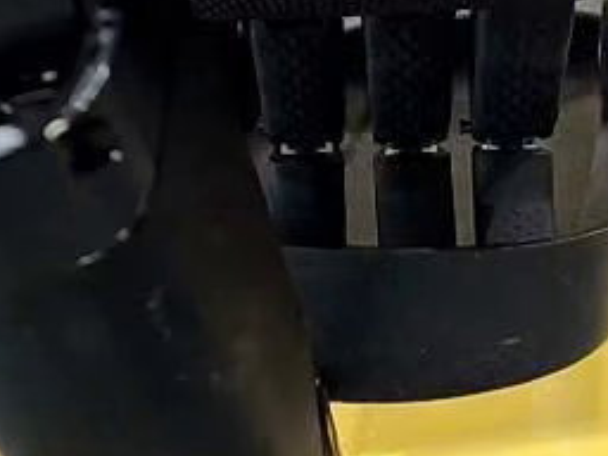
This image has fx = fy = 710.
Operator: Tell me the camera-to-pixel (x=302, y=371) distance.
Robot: 8.4cm, roughly.
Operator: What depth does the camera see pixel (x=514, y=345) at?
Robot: It's about 9.6cm away.
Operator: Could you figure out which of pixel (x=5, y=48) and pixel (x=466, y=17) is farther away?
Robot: The farther one is pixel (x=466, y=17).
